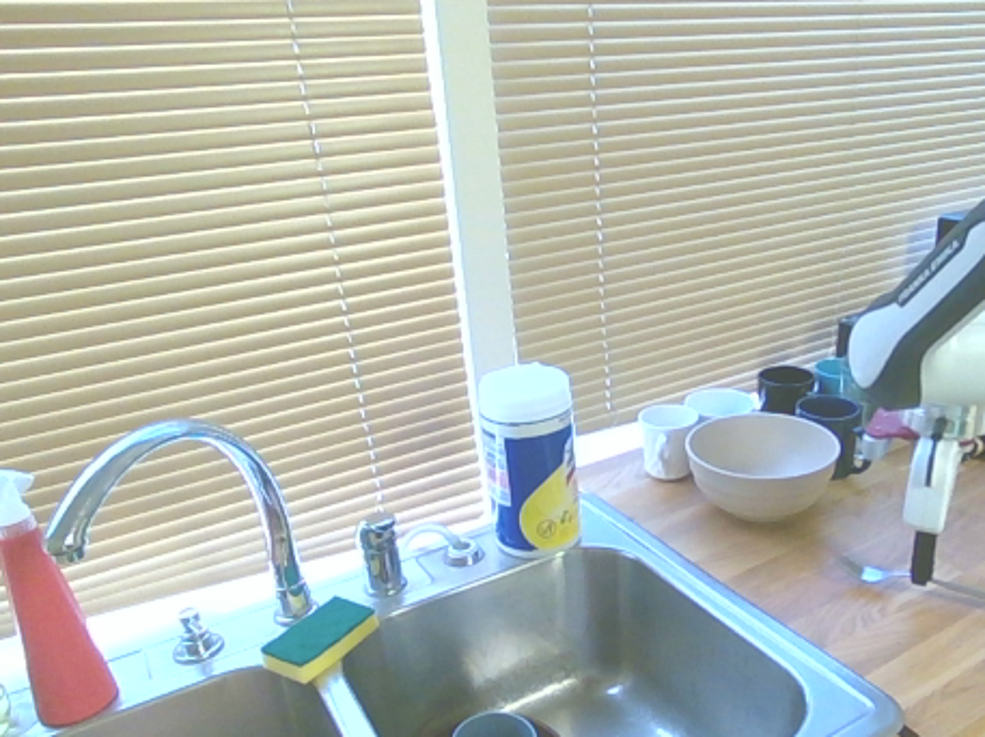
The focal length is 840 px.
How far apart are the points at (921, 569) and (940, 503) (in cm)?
14.7
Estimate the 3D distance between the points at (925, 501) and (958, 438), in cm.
8.6
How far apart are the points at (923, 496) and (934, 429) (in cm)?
6.3
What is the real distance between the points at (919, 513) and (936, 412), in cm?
9.9
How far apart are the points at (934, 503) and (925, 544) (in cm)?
11.7
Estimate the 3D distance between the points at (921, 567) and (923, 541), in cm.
3.3
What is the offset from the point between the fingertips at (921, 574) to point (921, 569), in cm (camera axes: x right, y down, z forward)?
-0.4, -0.6, -1.0
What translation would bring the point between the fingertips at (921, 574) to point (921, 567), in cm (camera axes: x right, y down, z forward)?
-0.5, -0.9, -1.2
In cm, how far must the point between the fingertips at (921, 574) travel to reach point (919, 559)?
2.5
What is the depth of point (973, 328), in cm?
68.2
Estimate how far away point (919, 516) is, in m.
0.779
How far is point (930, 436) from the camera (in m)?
0.765
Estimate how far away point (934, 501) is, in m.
0.770
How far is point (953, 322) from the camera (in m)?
0.618
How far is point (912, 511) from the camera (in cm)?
78.1
